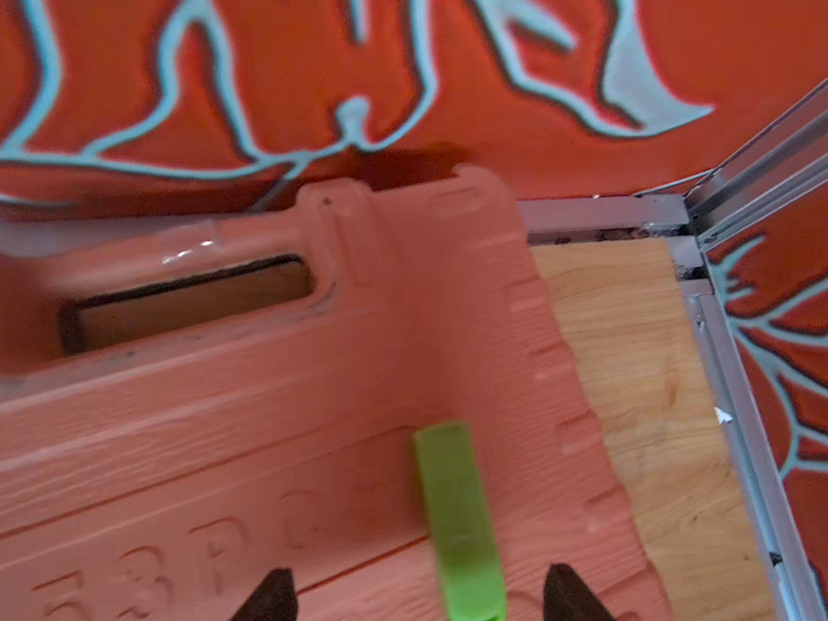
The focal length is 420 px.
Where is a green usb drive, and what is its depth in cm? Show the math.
Pixel: (456, 517)
Edges: (431, 537), (491, 524)
Size in pixels = √((491 - 431)² + (537 - 524)²) = 61 px
Real size ≈ 1.9 cm
Depth = focal length · real size / size in pixels = 420 · 1.9 / 61 = 13.1 cm
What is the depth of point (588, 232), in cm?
26.9
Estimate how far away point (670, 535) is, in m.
0.209
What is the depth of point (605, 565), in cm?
14.2
